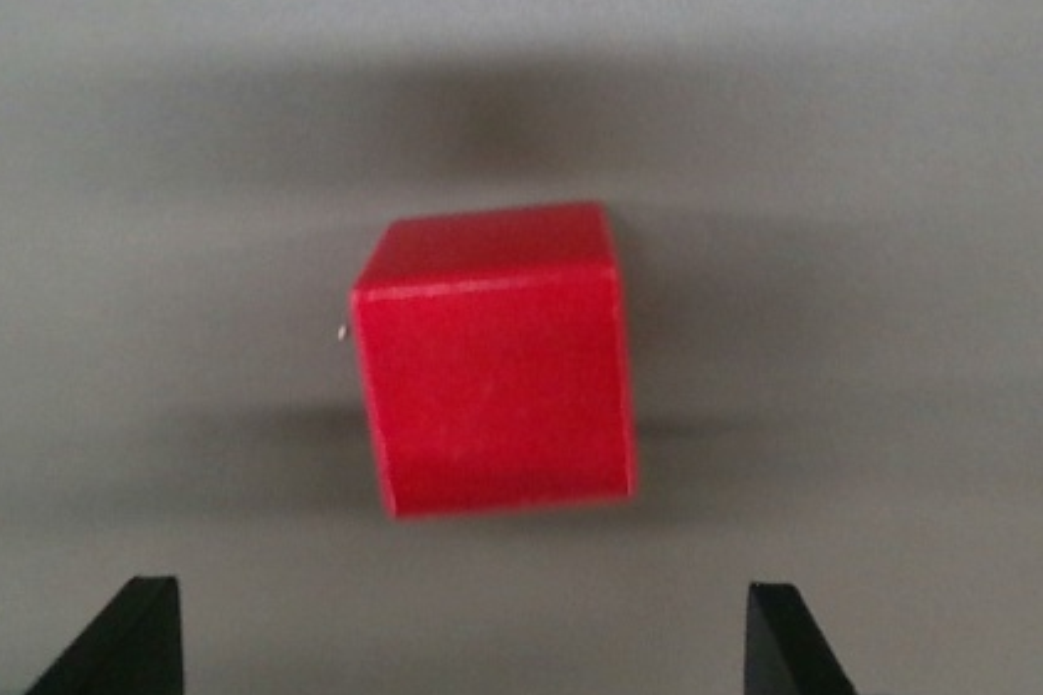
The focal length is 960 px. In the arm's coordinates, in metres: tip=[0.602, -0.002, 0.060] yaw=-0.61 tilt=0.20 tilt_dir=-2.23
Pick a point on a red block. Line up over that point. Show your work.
Red block: at (488, 315)
Spot straight below the gripper: (475, 522)
Gap right in the image ≈ 0.004 m
Gap up in the image ≈ 0.043 m
Image right, in the arm's axes = (cos(yaw), sin(yaw)) = (cos(-0.61), sin(-0.61)) = (0.820, -0.573)
Image up, in the arm's axes = (-sin(yaw), cos(yaw)) = (0.573, 0.820)
Move = gap right · image right + gap up · image up = 0.004 · (0.820, -0.573) + 0.043 · (0.573, 0.820) = (0.028, 0.033) m
New position = tip + move = (0.602, -0.002) + (0.028, 0.033) = (0.630, 0.031) m
Distance to move = √(0.028² + 0.033²) = 0.043 m
Lined up to begin with (within 0.02 m)? 0.043 ≥ 0.02, so no
